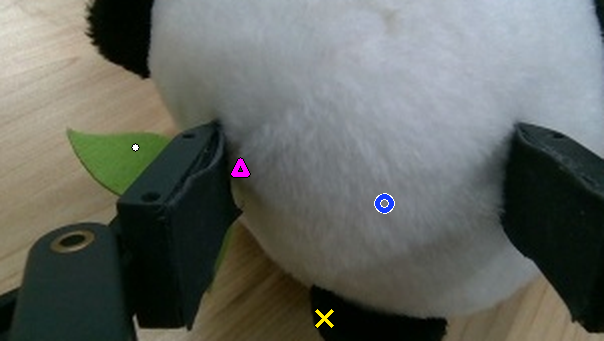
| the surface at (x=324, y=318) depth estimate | 132mm |
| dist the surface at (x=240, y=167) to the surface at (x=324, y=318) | 59mm |
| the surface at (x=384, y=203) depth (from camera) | 103mm |
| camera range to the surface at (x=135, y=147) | 166mm |
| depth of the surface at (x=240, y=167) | 99mm |
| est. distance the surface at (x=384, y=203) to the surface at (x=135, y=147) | 105mm |
